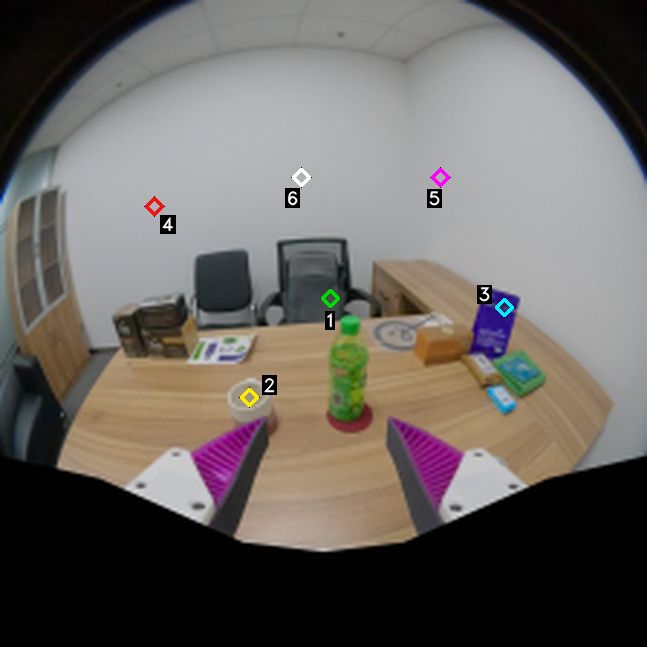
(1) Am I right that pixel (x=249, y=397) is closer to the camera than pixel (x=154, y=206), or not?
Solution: Yes
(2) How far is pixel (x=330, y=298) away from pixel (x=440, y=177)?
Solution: 1.08 meters
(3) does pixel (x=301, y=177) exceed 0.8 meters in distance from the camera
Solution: Yes
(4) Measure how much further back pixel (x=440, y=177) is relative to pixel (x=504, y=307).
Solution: 0.76 meters
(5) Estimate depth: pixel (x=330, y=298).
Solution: 1.33 meters
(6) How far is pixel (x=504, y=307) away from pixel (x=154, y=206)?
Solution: 2.08 meters
